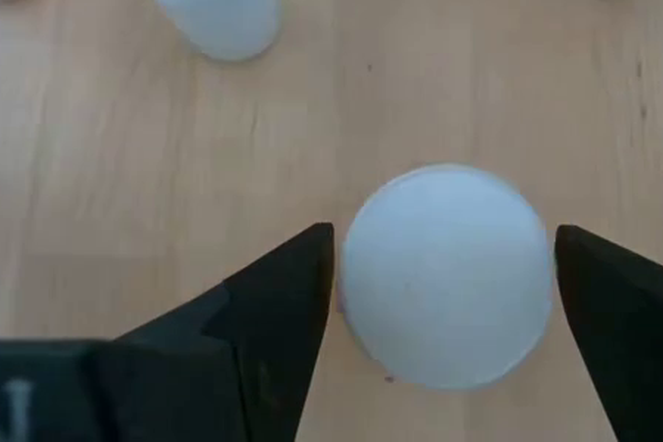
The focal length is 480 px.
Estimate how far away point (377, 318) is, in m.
0.092
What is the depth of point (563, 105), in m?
0.178
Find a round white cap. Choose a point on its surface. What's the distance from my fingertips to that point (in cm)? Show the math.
Where the fingertips would meet: at (446, 261), depth: about 10.9 cm
Round white cap: at (447, 267), depth: about 9.3 cm
Forward = object depth - fingertip depth = 9.3 - 10.9 = -1.6 cm
Right of the fingertips: about -0.1 cm
Down from the fingertips: about -0.2 cm
Straight-line distance = sqrt(forward^2 + right^2 + down^2) = sqrt((-1.6)^2 + (-0.1)^2 + (-0.2)^2) = 1.6 cm
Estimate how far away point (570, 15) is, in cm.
18.4
